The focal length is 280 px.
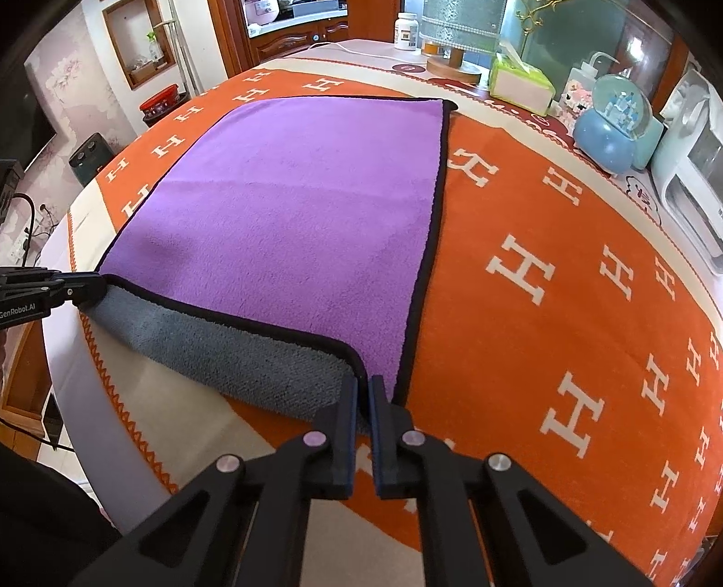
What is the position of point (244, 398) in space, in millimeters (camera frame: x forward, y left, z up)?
(133, 63, -56)

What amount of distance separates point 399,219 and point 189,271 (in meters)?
0.15

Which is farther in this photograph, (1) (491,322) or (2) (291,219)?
(2) (291,219)

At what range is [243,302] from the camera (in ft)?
0.53

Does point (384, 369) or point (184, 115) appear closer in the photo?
point (384, 369)

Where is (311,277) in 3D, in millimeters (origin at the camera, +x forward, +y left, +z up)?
(170, 30, 10)

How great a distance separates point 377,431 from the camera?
7.6 cm

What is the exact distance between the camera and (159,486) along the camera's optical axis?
0.11 metres

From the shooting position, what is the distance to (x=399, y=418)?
0.270 ft

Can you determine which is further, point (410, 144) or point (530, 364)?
point (410, 144)

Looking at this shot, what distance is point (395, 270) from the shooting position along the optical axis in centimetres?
17.2

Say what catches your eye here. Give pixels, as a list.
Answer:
- green tissue box (519, 80)
- white bottle (406, 29)
- blue snow globe (616, 129)
- white appliance (693, 174)

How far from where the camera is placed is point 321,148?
0.23 metres

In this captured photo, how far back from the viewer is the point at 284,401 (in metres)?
0.13

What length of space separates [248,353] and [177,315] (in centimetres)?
6.4

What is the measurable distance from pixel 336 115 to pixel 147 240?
0.23 metres

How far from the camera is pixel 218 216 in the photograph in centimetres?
19.9

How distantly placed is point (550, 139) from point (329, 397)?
0.40 meters
